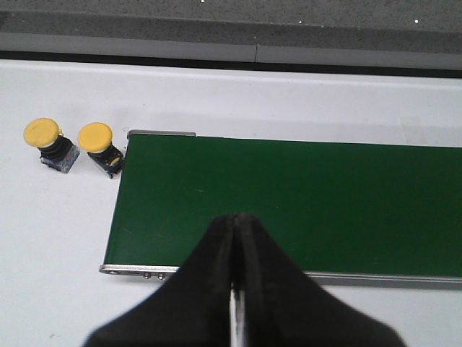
Does the yellow button at pixel column 95, row 135 measure wider than 5.7 centimeters across? -> No.
How far back from the lens is the yellow button at pixel column 95, row 135? -> 40.1 centimeters.
